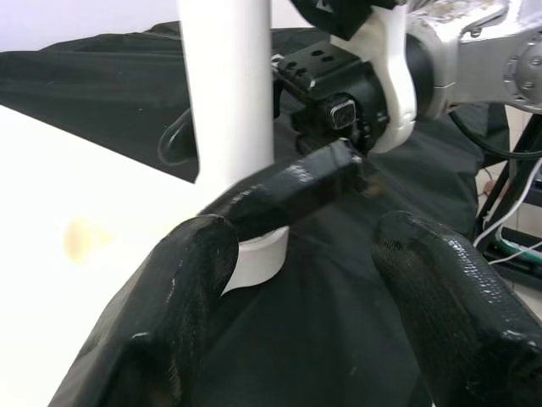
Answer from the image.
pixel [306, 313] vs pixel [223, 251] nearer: pixel [223, 251]
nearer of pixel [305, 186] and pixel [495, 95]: pixel [305, 186]
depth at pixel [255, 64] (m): 0.15
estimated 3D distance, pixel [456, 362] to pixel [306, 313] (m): 0.14
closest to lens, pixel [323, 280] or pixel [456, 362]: pixel [456, 362]
